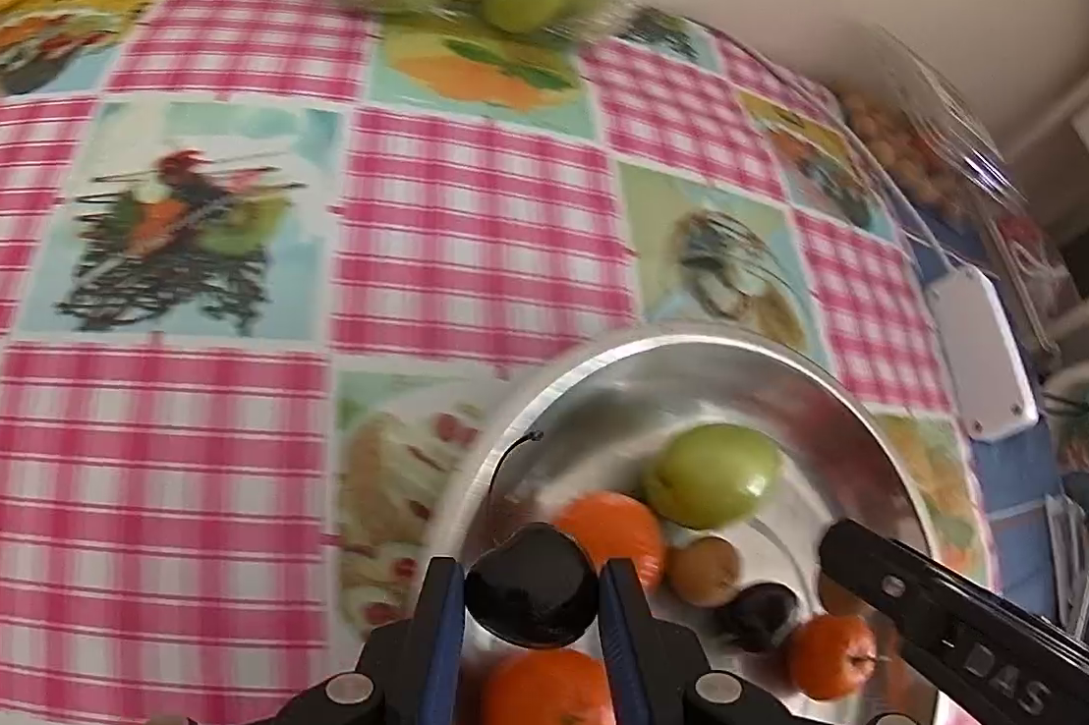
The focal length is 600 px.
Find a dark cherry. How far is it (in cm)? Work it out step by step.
Position in the image: (530, 599)
Edge pixels: (492, 634), (579, 547)
Size in pixels = √((579 − 492)² + (634 − 547)²) = 123 px
Physical size ≈ 2.6 cm
Distance = focal length × physical size / size in pixels = 600 × 2.6 / 123 = 12.7 cm
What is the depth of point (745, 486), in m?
0.199
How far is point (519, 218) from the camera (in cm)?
24.6
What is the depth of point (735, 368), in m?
0.227
